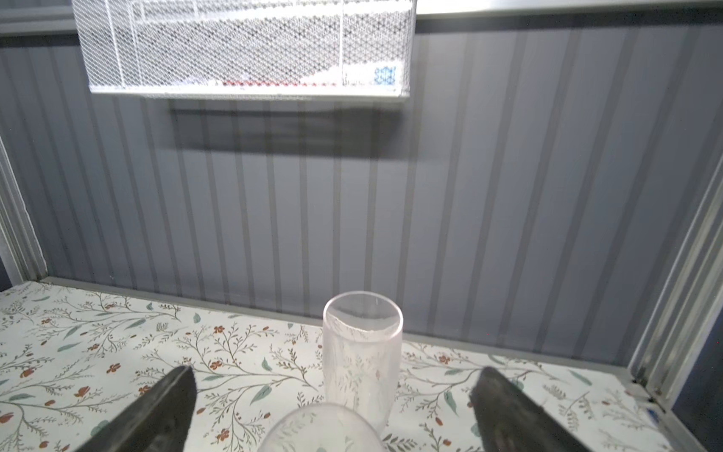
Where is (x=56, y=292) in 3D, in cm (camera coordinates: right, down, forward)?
(-62.5, 12.8, 52.8)

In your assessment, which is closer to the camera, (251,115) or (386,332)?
(386,332)

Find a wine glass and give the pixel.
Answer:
(322,443)

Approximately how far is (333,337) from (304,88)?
8.71 inches

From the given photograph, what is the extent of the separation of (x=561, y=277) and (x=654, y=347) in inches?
6.10

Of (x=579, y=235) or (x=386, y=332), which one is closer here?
(x=386, y=332)

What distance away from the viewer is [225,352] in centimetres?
42.8

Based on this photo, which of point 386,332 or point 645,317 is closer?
point 386,332

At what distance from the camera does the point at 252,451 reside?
1.015ft

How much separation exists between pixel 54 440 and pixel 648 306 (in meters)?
0.785

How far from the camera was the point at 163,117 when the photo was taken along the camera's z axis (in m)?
0.451

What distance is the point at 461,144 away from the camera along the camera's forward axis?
0.409 m

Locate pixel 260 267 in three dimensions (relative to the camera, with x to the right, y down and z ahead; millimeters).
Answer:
(-194, 73, 526)

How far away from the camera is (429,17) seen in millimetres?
350

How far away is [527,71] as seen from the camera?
371 millimetres

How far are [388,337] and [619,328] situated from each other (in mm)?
472

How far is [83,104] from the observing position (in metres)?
0.462

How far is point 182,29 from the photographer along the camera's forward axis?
0.970 ft
